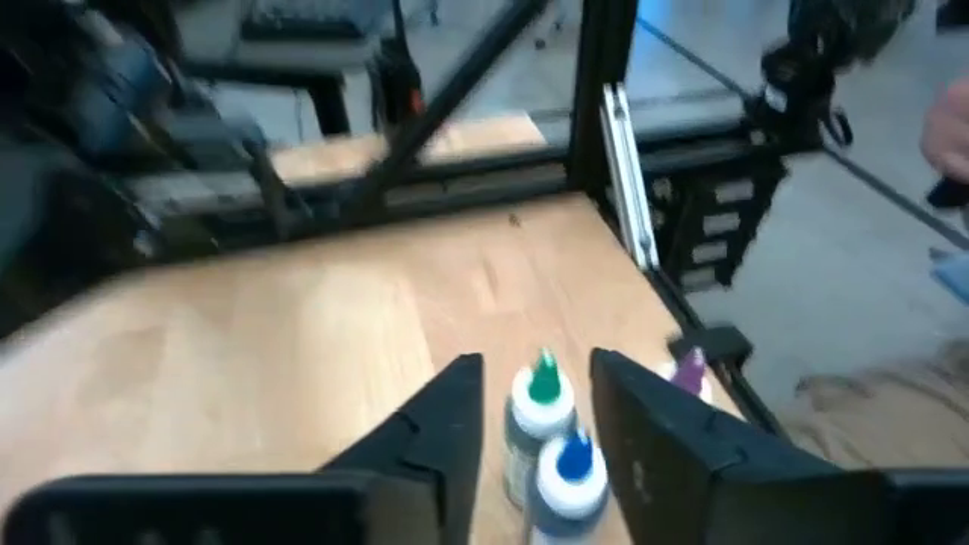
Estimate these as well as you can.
**How far left or right, up or down, and forward or back must the fingertips move to reach the green-tipped jar seen at 539,397?**
1.2 cm right, 6.5 cm down, 8.4 cm forward

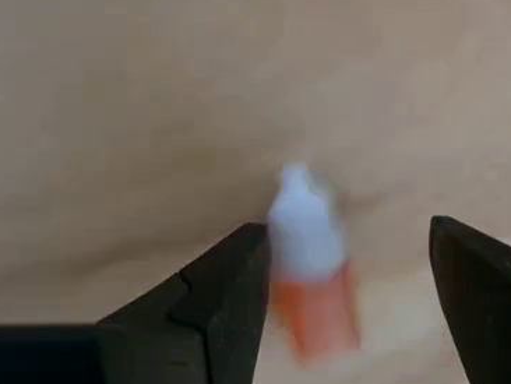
**How far left or right, up or down, and forward or back must the fingertips move to reach the fallen bottle seen at 309,268?**
1.0 cm left, 1.2 cm down, 0.3 cm forward

